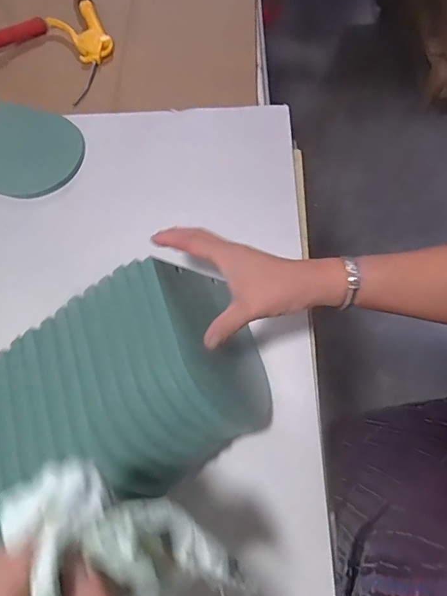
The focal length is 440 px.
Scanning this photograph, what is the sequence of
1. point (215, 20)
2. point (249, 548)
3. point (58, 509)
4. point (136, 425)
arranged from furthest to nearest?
point (215, 20) > point (249, 548) > point (136, 425) > point (58, 509)

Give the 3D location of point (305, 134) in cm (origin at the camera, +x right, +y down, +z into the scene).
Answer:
(35.8, -72.0, 196.4)

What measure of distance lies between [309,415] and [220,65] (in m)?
0.581

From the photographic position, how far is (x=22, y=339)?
1.263ft

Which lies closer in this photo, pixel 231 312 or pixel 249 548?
pixel 231 312

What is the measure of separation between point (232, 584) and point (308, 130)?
1.959 meters

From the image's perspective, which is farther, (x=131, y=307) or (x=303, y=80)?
(x=303, y=80)

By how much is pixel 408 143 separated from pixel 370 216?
1.125 ft

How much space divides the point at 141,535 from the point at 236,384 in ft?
0.717

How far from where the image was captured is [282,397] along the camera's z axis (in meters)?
0.485

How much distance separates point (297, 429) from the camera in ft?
1.541

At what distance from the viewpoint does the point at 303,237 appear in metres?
0.574

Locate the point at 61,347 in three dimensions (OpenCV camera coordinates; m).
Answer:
(-0.143, 0.044, 0.385)

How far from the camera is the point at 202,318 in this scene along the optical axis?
43.2cm

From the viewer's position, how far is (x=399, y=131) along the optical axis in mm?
1934

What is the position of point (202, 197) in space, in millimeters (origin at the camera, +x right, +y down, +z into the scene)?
(-34, -162, 710)

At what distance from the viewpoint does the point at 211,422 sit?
38.7cm

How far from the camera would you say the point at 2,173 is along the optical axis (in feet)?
2.035

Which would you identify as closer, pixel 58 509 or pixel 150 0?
pixel 58 509

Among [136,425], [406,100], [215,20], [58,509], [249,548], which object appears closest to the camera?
[58,509]

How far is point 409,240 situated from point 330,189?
16.10 inches

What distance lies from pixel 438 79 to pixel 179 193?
66.32 inches

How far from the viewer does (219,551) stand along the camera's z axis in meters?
0.275
